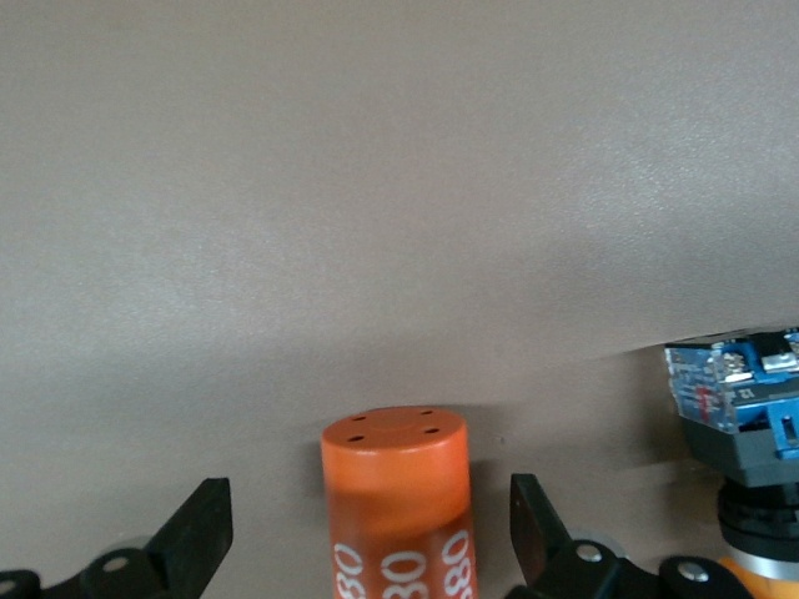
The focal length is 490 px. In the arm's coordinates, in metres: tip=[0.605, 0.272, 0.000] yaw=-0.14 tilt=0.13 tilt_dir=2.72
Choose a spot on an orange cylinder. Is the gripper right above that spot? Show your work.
Orange cylinder: pixel (395, 462)
Going straight down, the gripper lands at: (373, 487)
Offset right in the image ~ 0.012 m
Offset up in the image ~ 0.022 m
Image right, in the arm's axes = (cos(yaw), sin(yaw)) = (cos(-0.14), sin(-0.14)) = (0.990, -0.140)
Image up, in the arm's axes = (-sin(yaw), cos(yaw)) = (0.140, 0.990)
Move = offset right * image right + offset up * image up = 0.012 * (0.990, -0.140) + 0.022 * (0.140, 0.990) = (0.015, 0.020) m
New position = tip + move = (0.605, 0.272) + (0.015, 0.020) = (0.620, 0.292) m
Distance to move = sqrt(0.015**2 + 0.020**2) = 0.025 m
Lined up (within 0.02 m)? 0.025 >= 0.02, so no
